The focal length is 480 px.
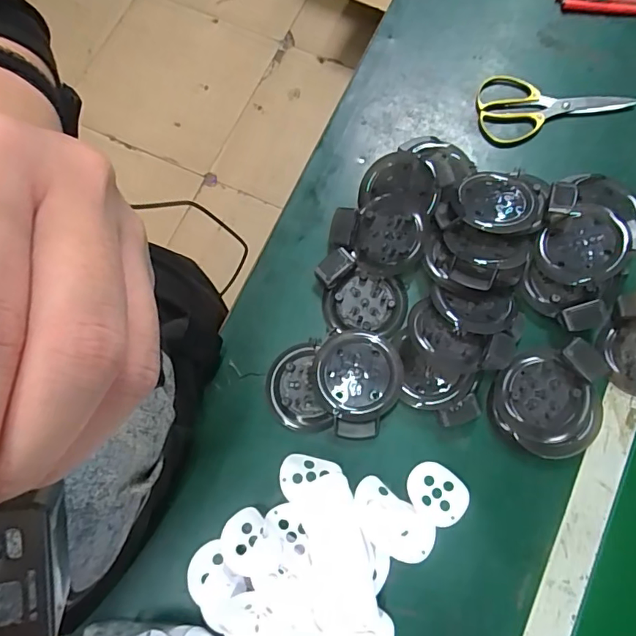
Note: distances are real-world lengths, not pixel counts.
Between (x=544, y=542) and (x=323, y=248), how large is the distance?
1.219 feet

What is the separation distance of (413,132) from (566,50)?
229mm

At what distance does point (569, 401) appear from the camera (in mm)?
448

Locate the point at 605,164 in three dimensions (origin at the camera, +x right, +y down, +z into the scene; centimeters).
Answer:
(33.3, -17.8, 54.5)

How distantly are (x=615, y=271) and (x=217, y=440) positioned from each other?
1.439 feet

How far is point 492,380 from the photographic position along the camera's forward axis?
481mm

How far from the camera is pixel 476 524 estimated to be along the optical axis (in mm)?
460

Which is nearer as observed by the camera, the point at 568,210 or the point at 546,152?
the point at 568,210

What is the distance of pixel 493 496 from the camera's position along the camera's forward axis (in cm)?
46.6

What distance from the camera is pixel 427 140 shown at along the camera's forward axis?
564 millimetres

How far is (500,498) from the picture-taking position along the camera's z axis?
1.520ft

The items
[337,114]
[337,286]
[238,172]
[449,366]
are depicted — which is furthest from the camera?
[238,172]

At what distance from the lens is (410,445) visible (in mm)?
483

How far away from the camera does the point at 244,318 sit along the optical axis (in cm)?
54.6

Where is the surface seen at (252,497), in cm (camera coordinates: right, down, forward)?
(-6.4, 18.0, 48.4)

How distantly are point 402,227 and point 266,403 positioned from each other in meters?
0.24

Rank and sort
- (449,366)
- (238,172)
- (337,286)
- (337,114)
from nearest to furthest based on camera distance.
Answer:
1. (449,366)
2. (337,286)
3. (337,114)
4. (238,172)

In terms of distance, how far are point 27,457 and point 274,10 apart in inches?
68.71

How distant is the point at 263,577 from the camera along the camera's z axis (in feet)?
1.49

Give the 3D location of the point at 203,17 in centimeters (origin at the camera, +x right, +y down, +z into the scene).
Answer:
(-34.8, -92.7, 154.6)

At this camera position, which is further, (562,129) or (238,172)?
(238,172)

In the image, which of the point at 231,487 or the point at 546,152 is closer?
the point at 231,487

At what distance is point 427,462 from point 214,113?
1.36 m
